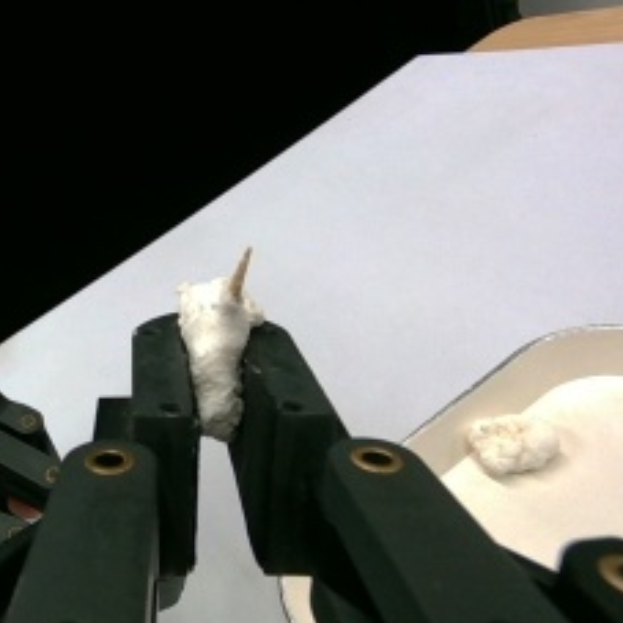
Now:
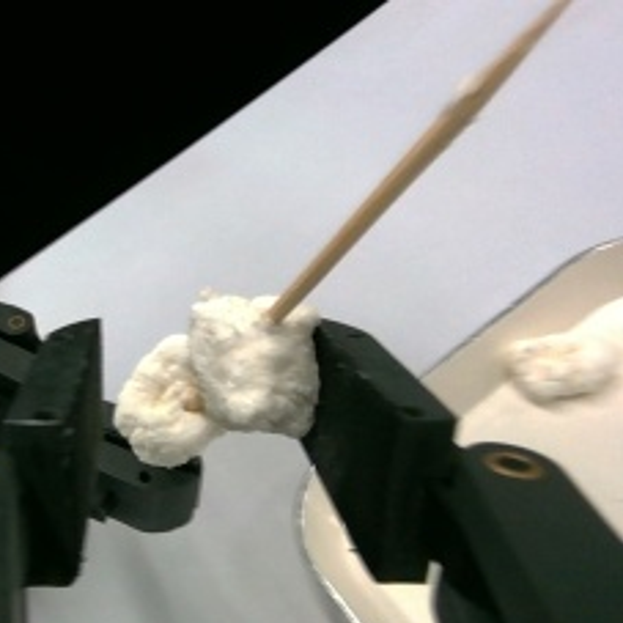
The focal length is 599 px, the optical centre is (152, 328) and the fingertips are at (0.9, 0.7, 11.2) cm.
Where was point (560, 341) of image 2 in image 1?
[512, 421]
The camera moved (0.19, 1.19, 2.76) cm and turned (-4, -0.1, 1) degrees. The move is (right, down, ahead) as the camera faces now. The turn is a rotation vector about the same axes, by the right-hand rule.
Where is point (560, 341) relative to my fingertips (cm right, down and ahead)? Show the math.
Match in image 1: (512, 421)
Lens distortion: small
With the camera's turn undone = (512, 421) rotated by (4, 0.1, -1) degrees = (512, 372)
Parallax in x = 512 − 560 = -48 px
Pixels from centre = 512 − 152 = 360 px
Depth = (focal length × move right − pixels from centre × move ahead) ÷ parallax = (599 × 0.19 − 360 × 2.76) ÷ (-48) = (113.81 − 993.6) ÷ (-48) = -879.79 ÷ (-48) = 18.3 cm
Right of the camera = (x − centre x) × depth ÷ focal length = (560 − 152) × 18.3 ÷ 599 = 12.5 cm
Down from the camera = (y − centre y) × depth ÷ focal length = (341 − 328) × 18.3 ÷ 599 = 0.4 cm
From the fingertips = (right, down, depth) − fingertips = (12.5, 0.4, 18.3) − (0.9, 0.7, 11.2) = (11.6, -0.3, 7.1) cm
Between the fingers? no
